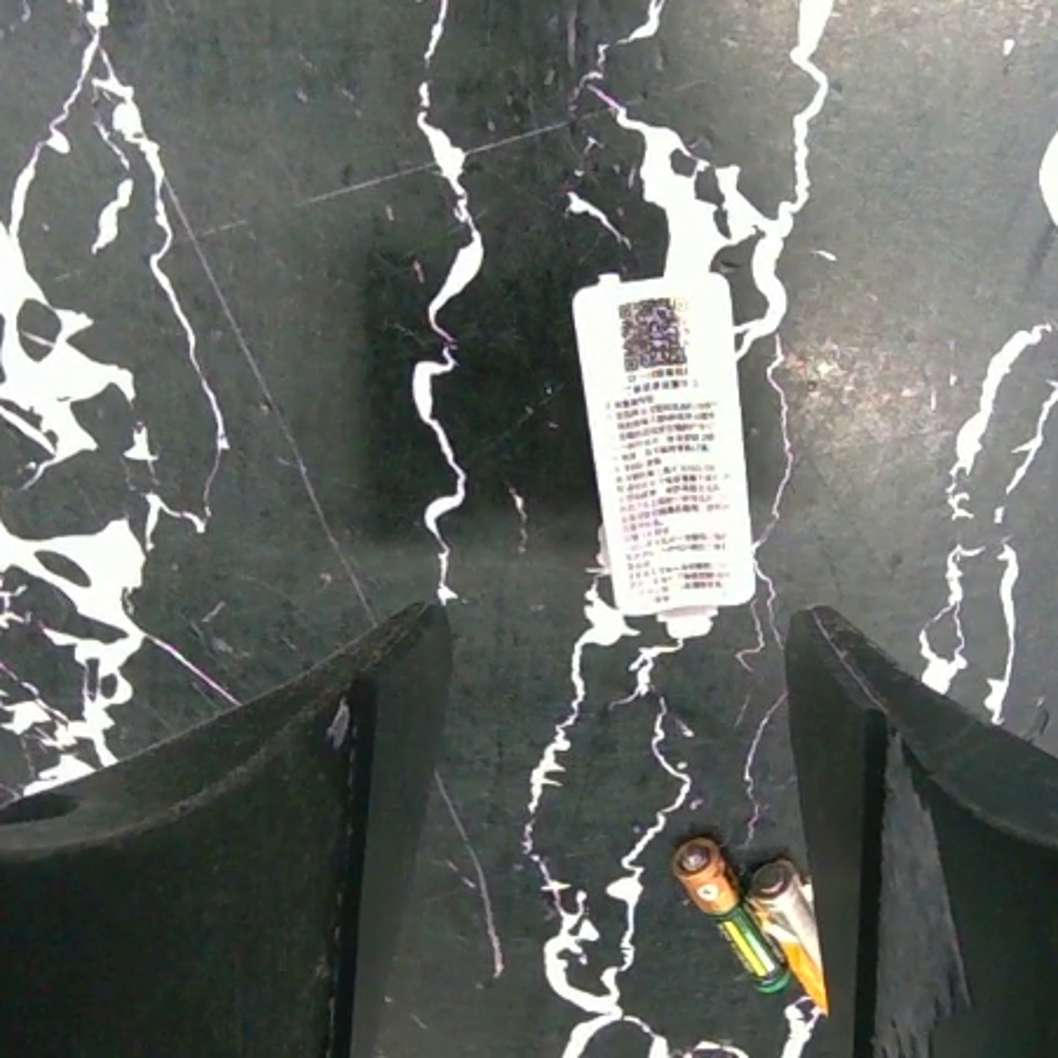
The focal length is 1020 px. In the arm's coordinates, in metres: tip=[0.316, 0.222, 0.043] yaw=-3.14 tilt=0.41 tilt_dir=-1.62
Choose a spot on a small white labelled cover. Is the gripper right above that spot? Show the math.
Small white labelled cover: at (665, 444)
Going straight down, the gripper lands at: (613, 550)
Offset right in the image: about 0.009 m
Offset up in the image: about 0.017 m
Image right, in the arm's axes = (cos(yaw), sin(yaw)) = (cos(-3.14), sin(-3.14)) = (-1.000, -0.002)
Image up, in the arm's axes = (-sin(yaw), cos(yaw)) = (0.002, -1.000)
Move = offset right * image right + offset up * image up = 0.009 * (-1.000, -0.002) + 0.017 * (0.002, -1.000) = (-0.009, -0.017) m
New position = tip + move = (0.316, 0.222) + (-0.009, -0.017) = (0.307, 0.205) m
Distance to move = sqrt((-0.009)^2 + (-0.017)^2) = 0.019 m
Lined up (within 0.02 m)? 0.019 < 0.02, so yes
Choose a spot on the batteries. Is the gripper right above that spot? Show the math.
Batteries: at (744, 913)
Going straight down, the gripper lands at: (613, 550)
Offset right in the image: about 0.026 m
Offset up in the image: about -0.089 m
Image right, in the arm's axes = (cos(yaw), sin(yaw)) = (cos(-3.14), sin(-3.14)) = (-1.000, -0.002)
Image up, in the arm's axes = (-sin(yaw), cos(yaw)) = (0.002, -1.000)
Move = offset right * image right + offset up * image up = 0.026 * (-1.000, -0.002) + (-0.089) * (0.002, -1.000) = (-0.026, 0.089) m
New position = tip + move = (0.316, 0.222) + (-0.026, 0.089) = (0.290, 0.311) m
Distance to move = sqrt((-0.026)^2 + 0.089^2) = 0.093 m
Lined up (within 0.02 m)? 0.093 >= 0.02, so no
